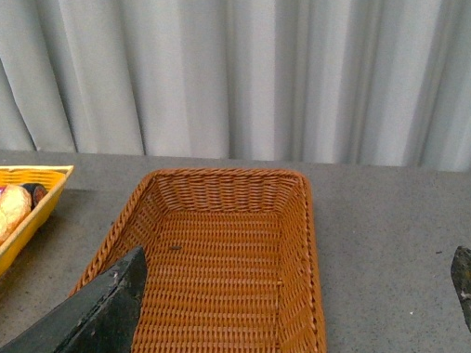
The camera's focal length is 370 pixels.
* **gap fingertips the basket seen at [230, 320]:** 0.326 m
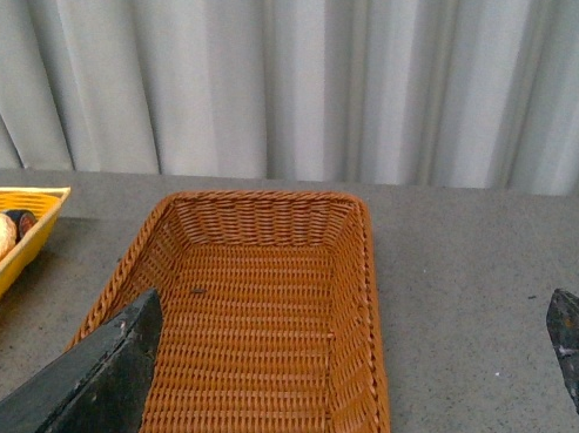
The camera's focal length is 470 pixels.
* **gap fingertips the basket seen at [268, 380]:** 0.325 m
